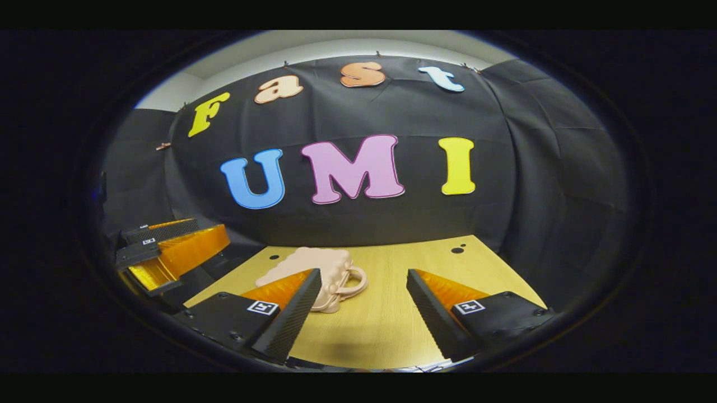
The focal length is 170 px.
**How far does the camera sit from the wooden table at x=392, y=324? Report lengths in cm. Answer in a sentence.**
The camera is separated from the wooden table at x=392, y=324 by 31.5 cm.

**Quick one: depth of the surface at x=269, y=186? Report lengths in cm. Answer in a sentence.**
The camera sees the surface at x=269, y=186 at a depth of 58.6 cm.

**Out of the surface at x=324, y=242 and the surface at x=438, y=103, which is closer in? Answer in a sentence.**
In the comparison between the surface at x=324, y=242 and the surface at x=438, y=103, the closer to the camera is the surface at x=438, y=103.

